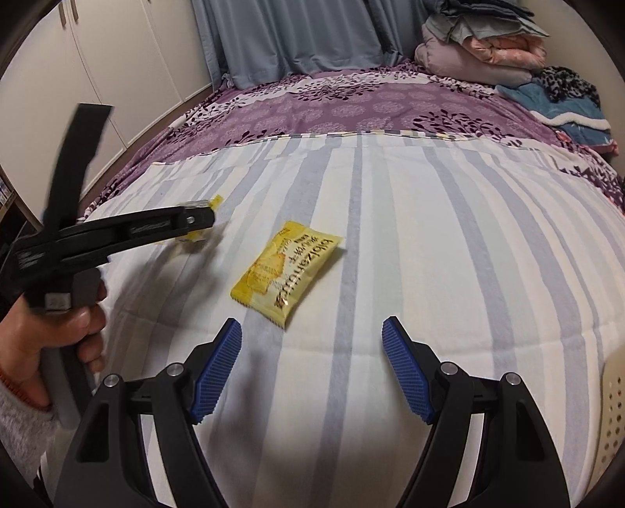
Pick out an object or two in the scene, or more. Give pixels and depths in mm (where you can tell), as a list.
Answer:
- yellow biscuit packet (287, 270): 155 mm
- cream perforated basket (613, 418)

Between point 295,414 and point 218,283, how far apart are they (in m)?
0.118

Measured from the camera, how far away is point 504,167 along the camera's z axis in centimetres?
23.4

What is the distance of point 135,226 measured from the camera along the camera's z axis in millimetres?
106

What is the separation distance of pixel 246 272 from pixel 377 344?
0.334ft

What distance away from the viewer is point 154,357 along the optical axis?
0.487 ft

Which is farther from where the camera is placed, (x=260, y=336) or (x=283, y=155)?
(x=283, y=155)

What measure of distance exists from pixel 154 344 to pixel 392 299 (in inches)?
7.28

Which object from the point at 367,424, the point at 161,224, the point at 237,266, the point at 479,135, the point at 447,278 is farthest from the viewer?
the point at 479,135

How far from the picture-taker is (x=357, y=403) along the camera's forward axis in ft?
0.358

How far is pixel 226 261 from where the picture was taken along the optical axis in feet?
0.651

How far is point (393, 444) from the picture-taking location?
0.294ft

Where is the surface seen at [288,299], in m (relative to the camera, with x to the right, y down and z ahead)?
(-0.014, 0.026, 0.144)

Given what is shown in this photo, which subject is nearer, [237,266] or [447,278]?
[447,278]

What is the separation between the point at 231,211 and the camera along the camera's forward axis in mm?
251

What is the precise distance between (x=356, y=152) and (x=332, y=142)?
0.589 feet

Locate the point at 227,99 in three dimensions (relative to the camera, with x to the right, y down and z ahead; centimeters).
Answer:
(-42.8, -80.6, 98.0)

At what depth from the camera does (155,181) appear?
1.707 ft
